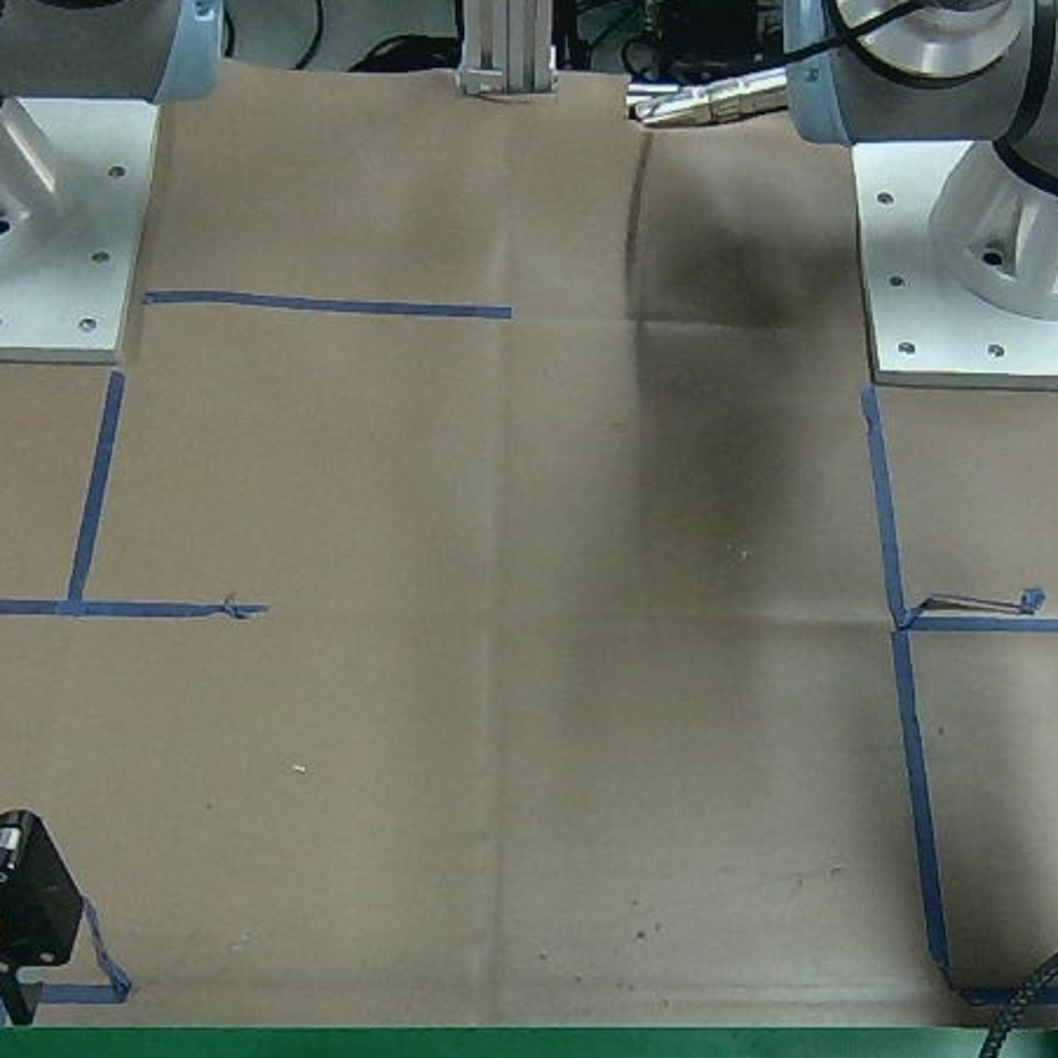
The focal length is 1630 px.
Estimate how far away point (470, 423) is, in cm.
104.4
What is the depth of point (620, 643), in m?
0.964
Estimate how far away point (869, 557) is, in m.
1.006
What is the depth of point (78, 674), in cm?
93.9
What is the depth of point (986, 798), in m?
0.934
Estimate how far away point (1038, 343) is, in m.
1.089
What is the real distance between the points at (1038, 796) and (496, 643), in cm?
32.5
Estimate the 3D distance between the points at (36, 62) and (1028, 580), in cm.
65.6
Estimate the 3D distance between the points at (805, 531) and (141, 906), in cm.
45.7
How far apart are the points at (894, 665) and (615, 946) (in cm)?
24.9
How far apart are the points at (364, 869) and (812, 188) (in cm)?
59.6
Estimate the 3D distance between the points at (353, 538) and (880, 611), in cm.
32.3
